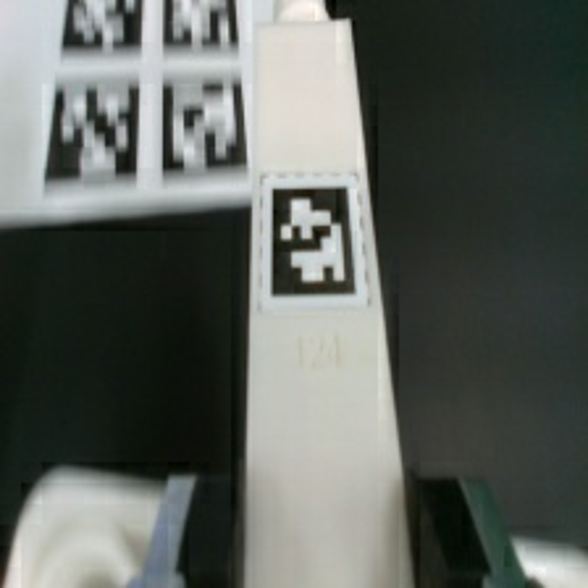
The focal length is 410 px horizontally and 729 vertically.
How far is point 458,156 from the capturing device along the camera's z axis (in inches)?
10.36

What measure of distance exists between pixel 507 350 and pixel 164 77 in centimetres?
21.9

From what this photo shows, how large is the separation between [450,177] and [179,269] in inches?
6.46

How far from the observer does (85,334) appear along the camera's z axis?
19.8 centimetres

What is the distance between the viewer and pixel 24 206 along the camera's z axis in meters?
0.217

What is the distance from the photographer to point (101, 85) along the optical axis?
0.821 feet

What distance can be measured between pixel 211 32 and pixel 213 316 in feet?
0.410

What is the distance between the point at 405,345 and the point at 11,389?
186mm

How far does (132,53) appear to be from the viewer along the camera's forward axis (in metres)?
0.262

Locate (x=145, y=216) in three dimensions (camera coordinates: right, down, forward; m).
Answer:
(-0.082, -0.022, 0.223)

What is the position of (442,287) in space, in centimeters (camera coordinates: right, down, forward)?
(8.0, -0.1, 22.9)

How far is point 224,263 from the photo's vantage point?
219 mm

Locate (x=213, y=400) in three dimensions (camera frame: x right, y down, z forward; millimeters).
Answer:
(-39, 29, 194)

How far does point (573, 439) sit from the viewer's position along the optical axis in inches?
8.18

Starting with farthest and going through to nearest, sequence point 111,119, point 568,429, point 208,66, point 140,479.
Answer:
point 208,66, point 111,119, point 568,429, point 140,479

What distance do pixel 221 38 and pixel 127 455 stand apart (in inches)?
6.55

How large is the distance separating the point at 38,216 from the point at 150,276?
63mm

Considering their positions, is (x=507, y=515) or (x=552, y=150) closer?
(x=507, y=515)

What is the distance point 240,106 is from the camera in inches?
10.14

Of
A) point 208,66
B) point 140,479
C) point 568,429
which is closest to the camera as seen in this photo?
point 140,479

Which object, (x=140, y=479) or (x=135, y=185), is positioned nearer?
(x=140, y=479)

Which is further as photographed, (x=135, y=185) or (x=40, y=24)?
(x=40, y=24)

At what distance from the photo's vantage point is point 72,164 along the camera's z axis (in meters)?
0.229
